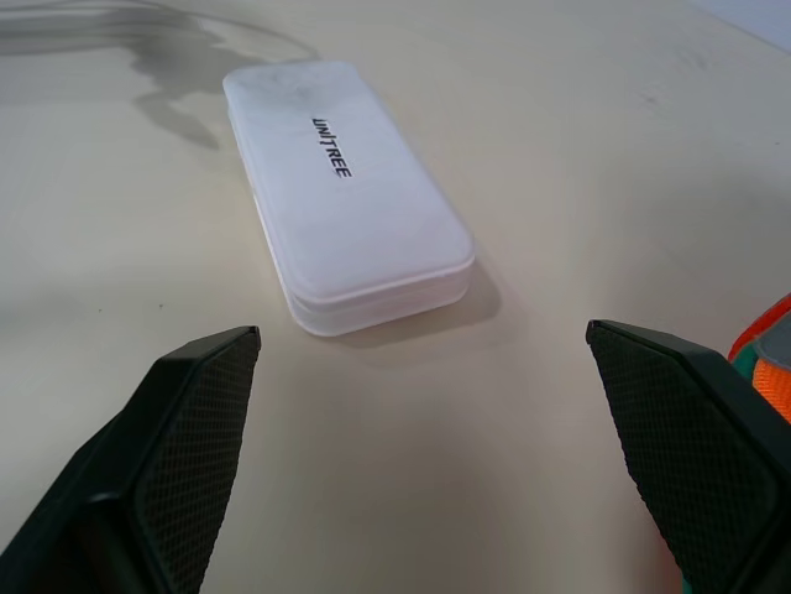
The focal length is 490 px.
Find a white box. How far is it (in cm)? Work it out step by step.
Location: (366, 194)
Endpoints: (260, 212), (419, 163)
Apparent size = sqrt((419 - 260)**2 + (212 - 163)**2) = 166 px
Actual size ~ 7.5 cm
Depth = focal length * actual size / apparent size = 490 * 7.5 / 166 = 22.1 cm
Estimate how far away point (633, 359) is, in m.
0.083
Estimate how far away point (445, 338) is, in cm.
19.7
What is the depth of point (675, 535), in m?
0.071
